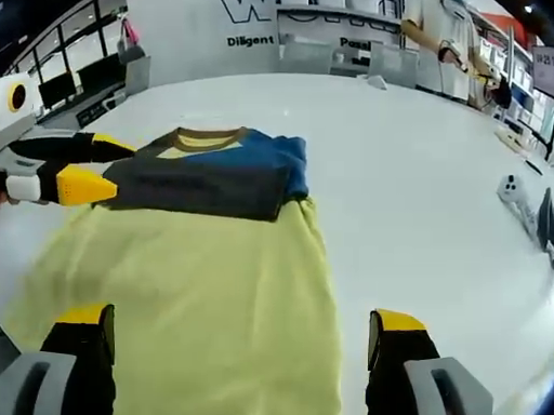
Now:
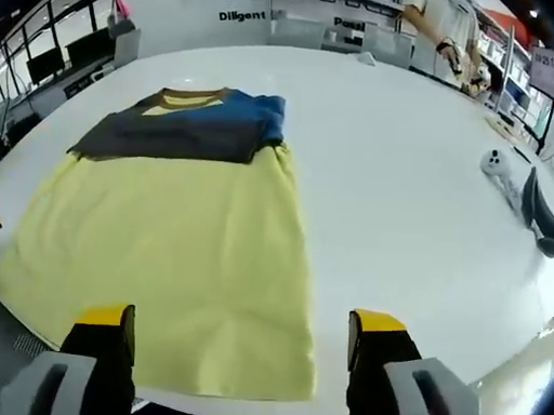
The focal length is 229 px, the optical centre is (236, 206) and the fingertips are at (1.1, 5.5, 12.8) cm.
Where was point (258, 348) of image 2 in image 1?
out of view
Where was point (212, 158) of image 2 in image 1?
[236, 214]
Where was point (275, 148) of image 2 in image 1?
[300, 202]
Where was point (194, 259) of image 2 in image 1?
[223, 332]
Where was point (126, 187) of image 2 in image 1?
[145, 245]
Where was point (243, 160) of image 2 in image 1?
[269, 217]
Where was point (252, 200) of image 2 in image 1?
[280, 264]
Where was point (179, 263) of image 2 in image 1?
[208, 335]
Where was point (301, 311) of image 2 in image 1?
[331, 378]
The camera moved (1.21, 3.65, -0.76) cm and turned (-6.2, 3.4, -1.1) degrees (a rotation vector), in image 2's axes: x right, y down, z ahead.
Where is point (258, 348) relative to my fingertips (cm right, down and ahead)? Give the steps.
In image 1: out of view, so can't triangulate
Estimated depth ≈ 12.4 cm
Right of the camera ≈ 1.4 cm
Down from the camera ≈ 9.0 cm
From the fingertips = (right, down, depth) - fingertips = (1.4, 9.0, 12.4) - (1.1, 5.5, 12.8) = (0.3, 3.5, -0.4) cm
Between the fingers? no
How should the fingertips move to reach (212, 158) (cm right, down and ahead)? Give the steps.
In image 1: (236, 214)
Lens distortion: small
Without the rotation = (236, 214) rotated by (6.2, -3.4, 1.1) degrees = (222, 189)
Parallax in y = 189 - 158 = 31 px
Pixels from centre = 189 - 206 = -17 px
Depth = (focal length * move down - pixels from centre * move ahead) / parallax = (229 * 3.65 - (-17) * (-0.76)) / 31 = (835.85 - 12.92) / 31 = 822.93 / 31 = 26.5 cm
Right of the camera ≈ -2.9 cm
Down from the camera ≈ -5.7 cm
From the fingertips = (right, down, depth) - fingertips = (-2.9, -5.7, 26.5) - (1.1, 5.5, 12.8) = (-4.0, -11.2, 13.7) cm
Between the fingers? no
